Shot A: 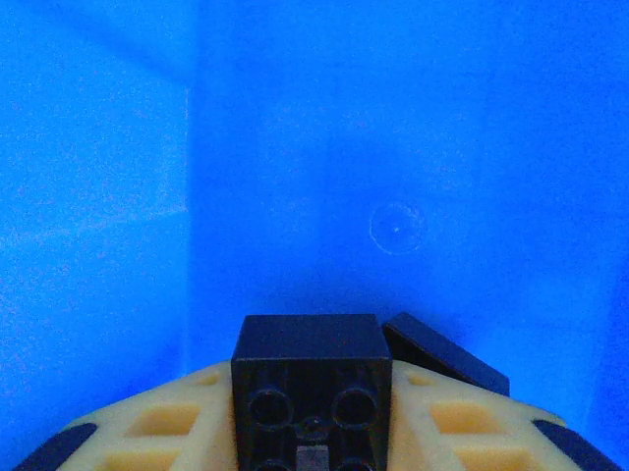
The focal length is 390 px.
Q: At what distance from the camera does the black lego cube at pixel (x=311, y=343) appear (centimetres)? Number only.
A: 7.9
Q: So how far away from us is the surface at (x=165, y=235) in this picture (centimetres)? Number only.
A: 10.4
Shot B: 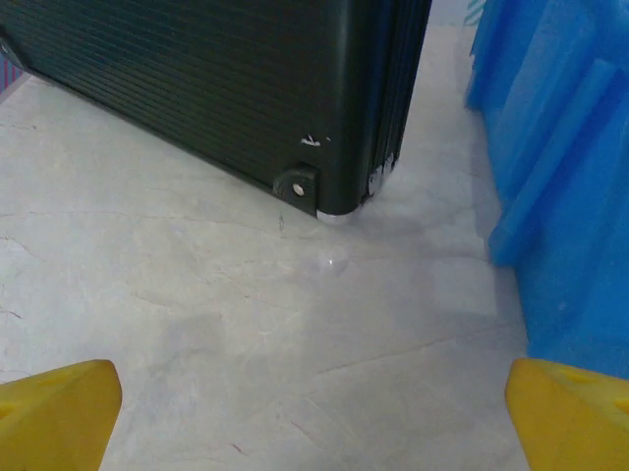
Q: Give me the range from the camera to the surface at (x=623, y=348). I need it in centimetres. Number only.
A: 10.3
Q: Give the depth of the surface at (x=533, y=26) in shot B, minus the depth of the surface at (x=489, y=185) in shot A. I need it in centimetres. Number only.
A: 6.5
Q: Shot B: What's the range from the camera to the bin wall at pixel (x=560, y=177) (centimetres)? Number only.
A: 12.8
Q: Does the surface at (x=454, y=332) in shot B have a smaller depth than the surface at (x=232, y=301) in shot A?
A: No.
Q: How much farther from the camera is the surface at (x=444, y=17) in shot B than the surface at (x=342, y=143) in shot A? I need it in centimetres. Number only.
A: 25.0
